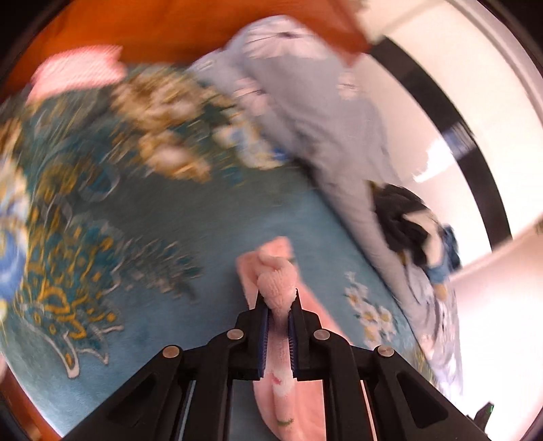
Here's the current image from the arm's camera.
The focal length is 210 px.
In camera coordinates, the spot at (x=439, y=153) has a depth of 121.9 centimeters.
In this photo, of the spot at (x=158, y=123) and the spot at (x=361, y=162), the one closer to the camera is the spot at (x=158, y=123).
The nearer to the camera, of the spot at (x=340, y=299) and the spot at (x=223, y=301), is the spot at (x=223, y=301).
From the lens, the spot at (x=376, y=323) is about 38.4 centimeters away.
A string stretched from the spot at (x=158, y=123) to the spot at (x=439, y=153) would measure 189.3 centimeters.
The spot at (x=123, y=341) is at a depth of 13.6 centimeters.
